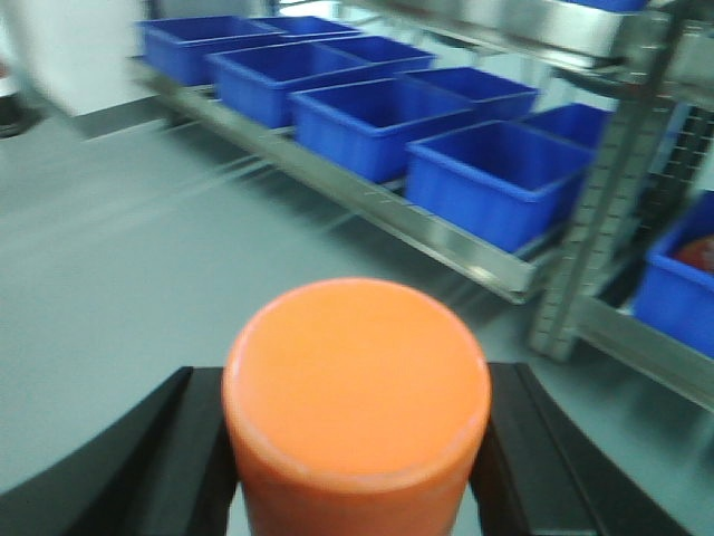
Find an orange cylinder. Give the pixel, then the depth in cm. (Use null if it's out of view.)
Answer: (357, 379), 10.4cm
